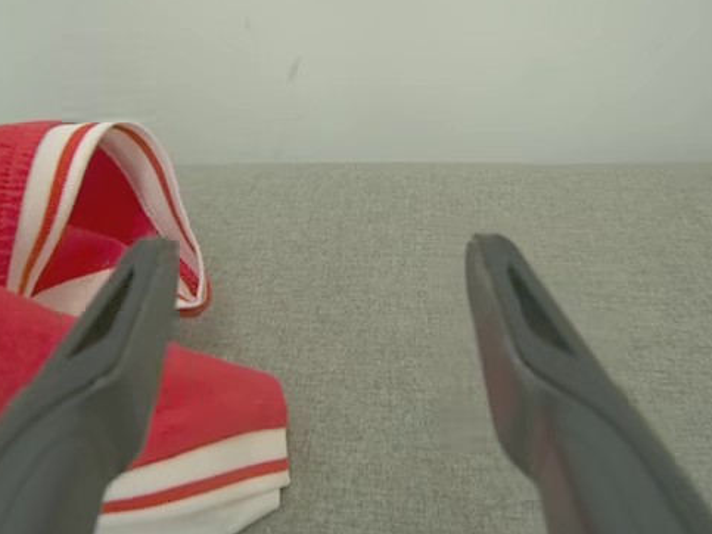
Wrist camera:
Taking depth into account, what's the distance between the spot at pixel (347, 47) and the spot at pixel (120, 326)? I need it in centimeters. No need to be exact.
That's roughly 44 cm.
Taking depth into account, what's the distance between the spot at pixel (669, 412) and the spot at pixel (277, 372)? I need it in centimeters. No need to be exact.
That's roughly 13 cm.
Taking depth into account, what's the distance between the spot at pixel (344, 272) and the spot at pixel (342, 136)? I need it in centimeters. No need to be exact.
That's roughly 26 cm.
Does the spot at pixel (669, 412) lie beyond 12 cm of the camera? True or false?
True.
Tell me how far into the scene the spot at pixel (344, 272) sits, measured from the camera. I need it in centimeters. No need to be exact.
That's 31 cm.
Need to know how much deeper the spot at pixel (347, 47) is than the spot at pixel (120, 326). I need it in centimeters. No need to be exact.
About 41 cm.
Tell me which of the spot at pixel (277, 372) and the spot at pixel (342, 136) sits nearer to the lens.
the spot at pixel (277, 372)
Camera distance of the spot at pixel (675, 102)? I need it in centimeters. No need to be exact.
Maybe 50 cm.
